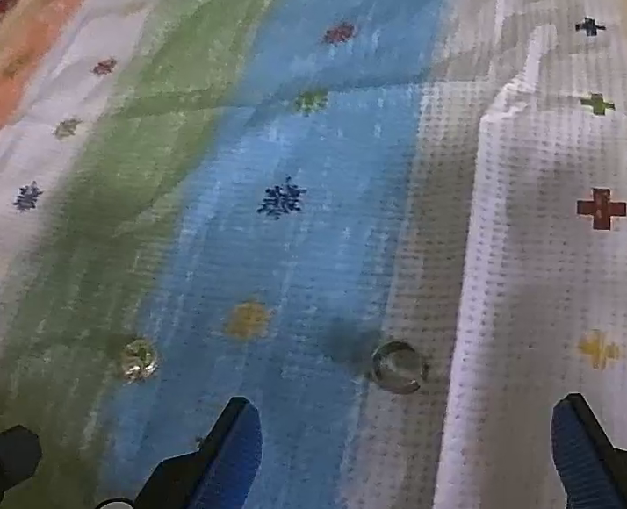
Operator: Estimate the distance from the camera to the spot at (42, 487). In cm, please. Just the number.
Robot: 21.4
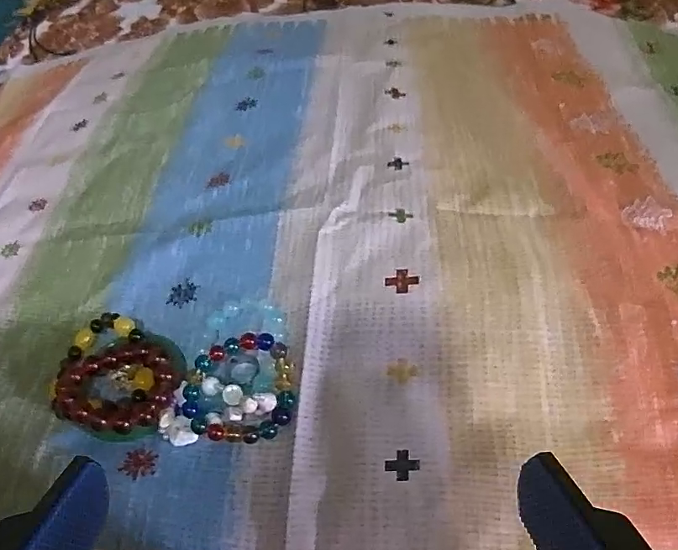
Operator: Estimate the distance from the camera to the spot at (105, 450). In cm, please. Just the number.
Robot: 25.6
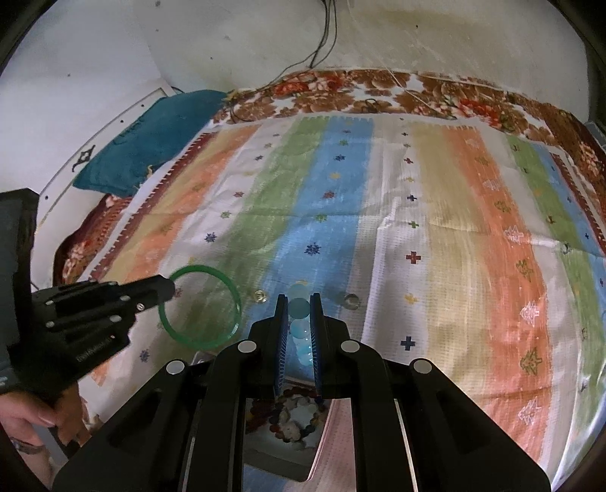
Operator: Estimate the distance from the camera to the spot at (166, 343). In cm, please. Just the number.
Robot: 27.2
